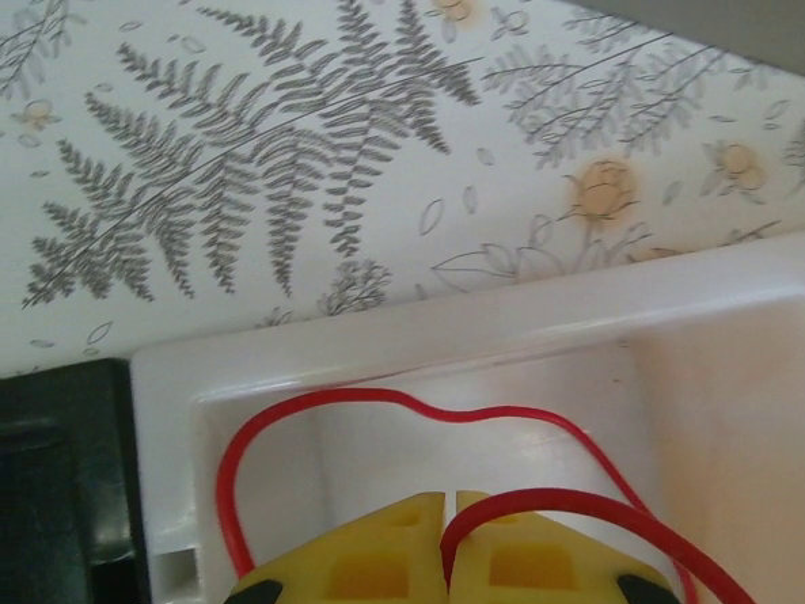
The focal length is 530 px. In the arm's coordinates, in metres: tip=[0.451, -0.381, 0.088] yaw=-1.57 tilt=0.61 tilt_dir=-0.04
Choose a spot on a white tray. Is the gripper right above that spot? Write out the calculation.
White tray: at (713, 367)
Going straight down, the gripper lands at: (441, 477)
Offset right in the image ~ 0.062 m
Offset up in the image ~ 0.028 m
Image right, in the arm's axes = (cos(yaw), sin(yaw)) = (cos(-1.57), sin(-1.57)) = (0.001, -1.000)
Image up, in the arm's axes = (-sin(yaw), cos(yaw)) = (1.000, 0.001)
Move = offset right * image right + offset up * image up = 0.062 * (0.001, -1.000) + 0.028 * (1.000, 0.001) = (0.028, -0.062) m
Goal = tip + move = (0.451, -0.381) + (0.028, -0.062) = (0.479, -0.443) m
Length of the move = sqrt(0.028**2 + (-0.062)**2) = 0.068 m
Lined up (within 0.02 m)? 0.068 >= 0.02, so no
